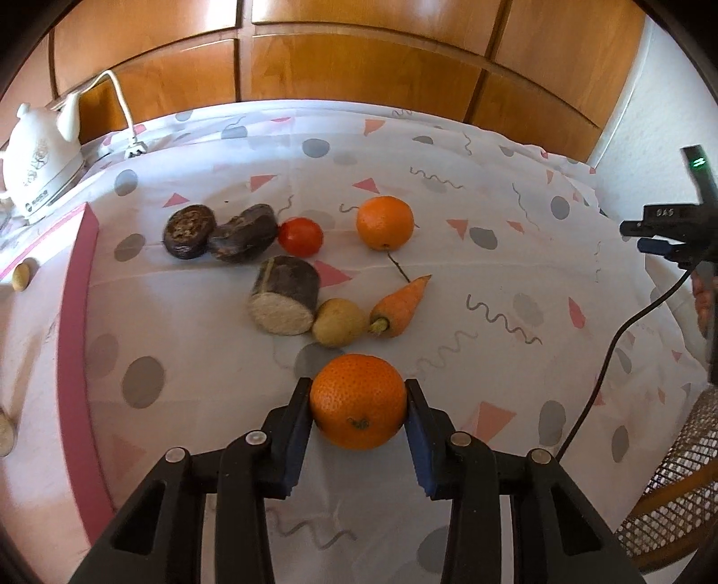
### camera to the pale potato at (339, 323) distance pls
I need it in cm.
Roughly 13.8 cm from the viewpoint.

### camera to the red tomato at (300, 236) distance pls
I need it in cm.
Roughly 16.8 cm from the viewpoint.

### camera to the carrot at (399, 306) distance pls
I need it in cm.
Roughly 15.1 cm from the viewpoint.

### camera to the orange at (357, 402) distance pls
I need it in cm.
Roughly 9.3 cm from the viewpoint.

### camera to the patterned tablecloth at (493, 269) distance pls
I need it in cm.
Roughly 20.9 cm from the viewpoint.

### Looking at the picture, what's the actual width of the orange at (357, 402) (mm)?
Approximately 37 mm.

